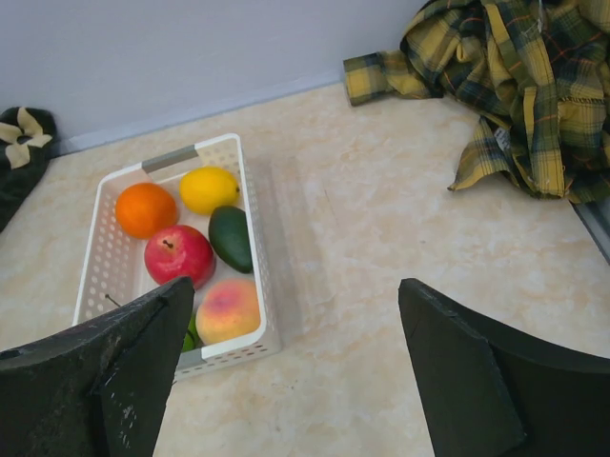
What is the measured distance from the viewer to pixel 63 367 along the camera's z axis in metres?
0.068

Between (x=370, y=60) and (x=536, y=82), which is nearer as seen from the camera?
(x=536, y=82)

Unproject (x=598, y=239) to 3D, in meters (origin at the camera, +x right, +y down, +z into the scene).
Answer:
(0.317, 0.008, 0.398)

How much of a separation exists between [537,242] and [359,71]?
366mm

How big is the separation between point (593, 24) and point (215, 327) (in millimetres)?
482

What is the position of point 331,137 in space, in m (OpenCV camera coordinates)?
(0.040, -0.144, 0.573)

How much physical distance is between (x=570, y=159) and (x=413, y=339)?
1.310 feet

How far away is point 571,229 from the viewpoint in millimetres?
404

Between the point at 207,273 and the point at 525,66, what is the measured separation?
44.2 cm

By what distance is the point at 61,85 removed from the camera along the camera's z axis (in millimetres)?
655

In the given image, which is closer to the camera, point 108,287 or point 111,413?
point 111,413

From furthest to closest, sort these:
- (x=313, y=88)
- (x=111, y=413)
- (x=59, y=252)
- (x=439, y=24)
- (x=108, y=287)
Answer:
(x=313, y=88) > (x=59, y=252) > (x=439, y=24) > (x=108, y=287) > (x=111, y=413)

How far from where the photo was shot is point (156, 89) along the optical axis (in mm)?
668

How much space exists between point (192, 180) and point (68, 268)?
24.8cm

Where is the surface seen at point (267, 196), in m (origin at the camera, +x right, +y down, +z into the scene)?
(-0.054, -0.050, 0.537)

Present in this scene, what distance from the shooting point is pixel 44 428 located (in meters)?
0.063

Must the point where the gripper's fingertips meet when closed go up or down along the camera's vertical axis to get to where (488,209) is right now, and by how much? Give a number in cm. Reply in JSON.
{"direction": "up", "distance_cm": 4.6}

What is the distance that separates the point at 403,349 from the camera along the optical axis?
0.378 m

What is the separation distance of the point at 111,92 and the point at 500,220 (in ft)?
2.194

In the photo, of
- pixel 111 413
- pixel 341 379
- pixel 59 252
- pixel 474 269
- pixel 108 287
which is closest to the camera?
pixel 111 413

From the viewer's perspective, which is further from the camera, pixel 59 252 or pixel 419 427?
pixel 59 252

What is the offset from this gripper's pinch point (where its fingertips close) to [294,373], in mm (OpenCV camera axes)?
(-8, 129, 242)

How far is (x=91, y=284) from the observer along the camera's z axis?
42.7 cm

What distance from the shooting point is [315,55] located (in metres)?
0.632

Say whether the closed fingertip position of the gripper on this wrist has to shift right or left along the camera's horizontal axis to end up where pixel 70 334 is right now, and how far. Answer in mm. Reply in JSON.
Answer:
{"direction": "left", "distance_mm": 51}

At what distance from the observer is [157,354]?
0.370ft

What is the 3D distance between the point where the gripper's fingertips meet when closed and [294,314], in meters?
0.288
